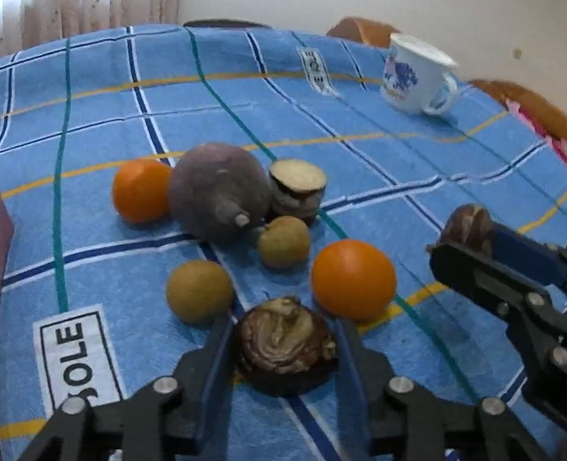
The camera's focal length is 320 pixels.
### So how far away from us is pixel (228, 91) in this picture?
31.4 centimeters

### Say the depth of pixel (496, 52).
195.4 centimeters

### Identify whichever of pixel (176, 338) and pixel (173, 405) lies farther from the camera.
pixel (176, 338)

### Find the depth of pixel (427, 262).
17.7 centimeters

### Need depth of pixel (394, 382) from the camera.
7.4 centimeters

